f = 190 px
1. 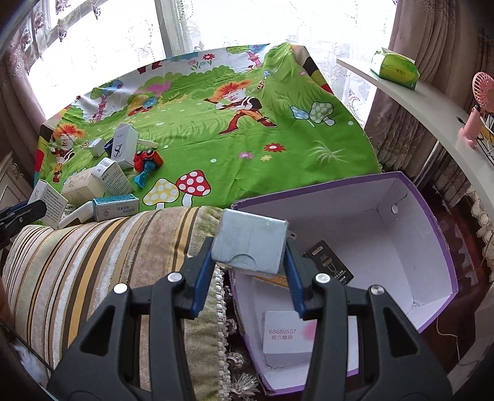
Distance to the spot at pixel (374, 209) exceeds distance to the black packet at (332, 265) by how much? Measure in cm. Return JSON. {"value_cm": 9.0}
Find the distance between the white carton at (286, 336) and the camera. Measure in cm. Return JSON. {"value_cm": 19.5}
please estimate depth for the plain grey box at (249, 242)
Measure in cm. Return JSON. {"value_cm": 10.5}
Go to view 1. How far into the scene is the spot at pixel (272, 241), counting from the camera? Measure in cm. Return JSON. {"value_cm": 10.4}
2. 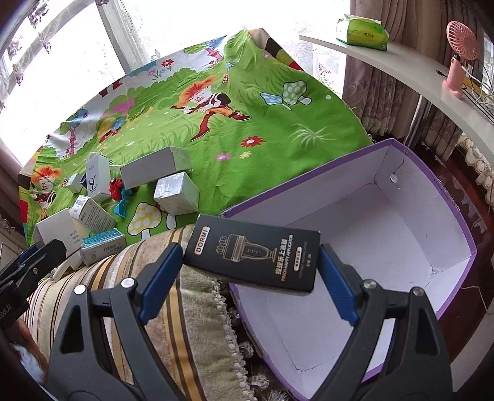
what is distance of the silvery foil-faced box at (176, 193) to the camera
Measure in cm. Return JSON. {"value_cm": 20.0}
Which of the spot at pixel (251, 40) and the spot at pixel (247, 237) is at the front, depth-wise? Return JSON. {"value": "spot at pixel (247, 237)"}
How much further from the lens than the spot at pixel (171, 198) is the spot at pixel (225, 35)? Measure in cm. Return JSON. {"value_cm": 29.9}
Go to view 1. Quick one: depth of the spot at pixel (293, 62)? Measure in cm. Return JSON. {"value_cm": 37.2}
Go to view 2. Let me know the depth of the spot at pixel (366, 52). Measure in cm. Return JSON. {"value_cm": 29.7}
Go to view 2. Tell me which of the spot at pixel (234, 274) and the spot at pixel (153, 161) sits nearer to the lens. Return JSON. {"value": "spot at pixel (234, 274)"}
